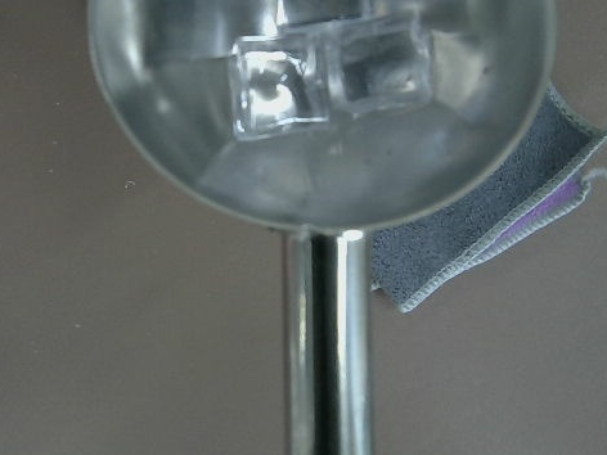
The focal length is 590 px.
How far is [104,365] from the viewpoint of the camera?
0.301 metres

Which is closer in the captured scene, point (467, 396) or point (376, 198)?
point (376, 198)

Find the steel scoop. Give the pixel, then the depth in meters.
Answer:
[326, 311], 0.104 meters

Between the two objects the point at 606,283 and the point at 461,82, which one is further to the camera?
the point at 606,283

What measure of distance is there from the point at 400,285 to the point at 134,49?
19.2 centimetres

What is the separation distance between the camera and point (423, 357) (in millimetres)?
309

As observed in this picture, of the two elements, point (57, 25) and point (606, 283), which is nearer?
point (57, 25)

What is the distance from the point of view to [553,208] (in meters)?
0.294

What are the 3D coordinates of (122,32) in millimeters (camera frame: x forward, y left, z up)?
(134, 42, 45)

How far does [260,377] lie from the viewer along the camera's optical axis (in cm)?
30.6

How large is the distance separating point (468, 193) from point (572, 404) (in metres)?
0.123

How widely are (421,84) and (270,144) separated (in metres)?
0.040

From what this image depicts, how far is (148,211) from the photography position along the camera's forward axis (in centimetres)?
29.3

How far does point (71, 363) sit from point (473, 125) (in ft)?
0.791

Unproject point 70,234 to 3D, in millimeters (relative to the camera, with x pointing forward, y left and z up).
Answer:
(293, 117, -4)

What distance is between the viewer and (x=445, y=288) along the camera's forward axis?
30.5cm

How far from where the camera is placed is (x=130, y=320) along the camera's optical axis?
29.9 cm

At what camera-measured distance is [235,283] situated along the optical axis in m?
0.300
